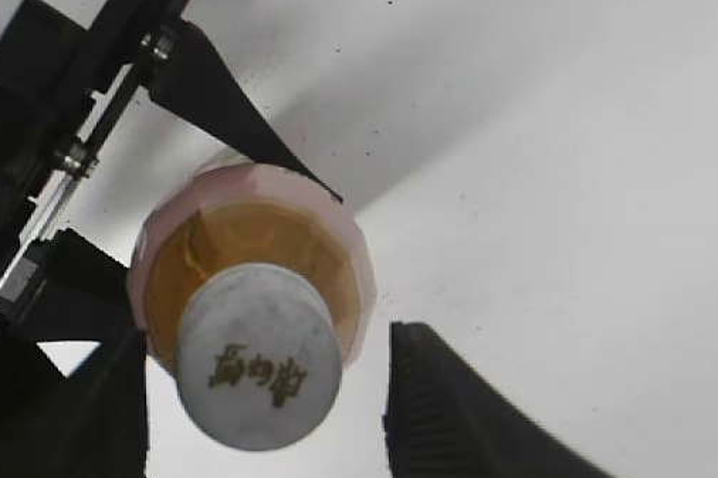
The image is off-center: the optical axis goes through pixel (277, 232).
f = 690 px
> Taking the point where the gripper's fingers meet when closed as the origin, give the x, y, z location of the bottle in mm along the camera axes, x right, y down, z forward.
(-3, -18, -7)
